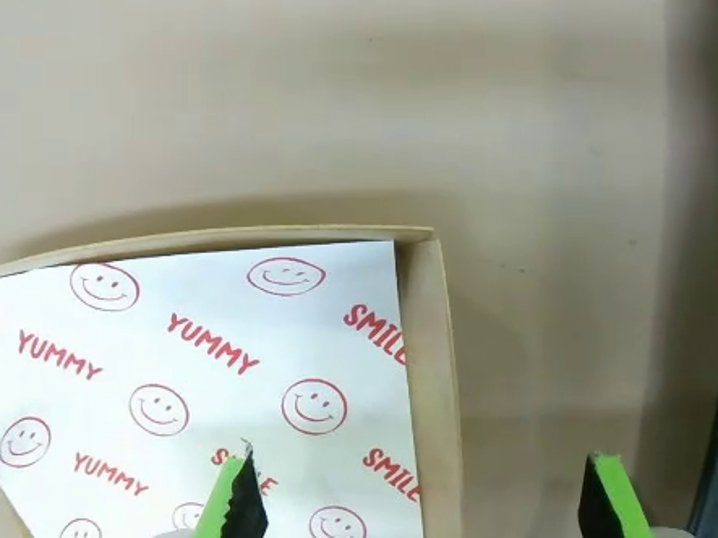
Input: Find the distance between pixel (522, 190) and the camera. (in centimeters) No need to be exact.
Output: around 14 cm
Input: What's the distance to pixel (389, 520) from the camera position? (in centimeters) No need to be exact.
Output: around 17 cm
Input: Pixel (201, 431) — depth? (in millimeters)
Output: around 165 mm
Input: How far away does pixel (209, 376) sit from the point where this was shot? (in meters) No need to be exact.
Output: around 0.16 m
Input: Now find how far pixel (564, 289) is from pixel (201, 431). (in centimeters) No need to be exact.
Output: around 11 cm
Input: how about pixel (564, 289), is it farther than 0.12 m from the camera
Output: yes
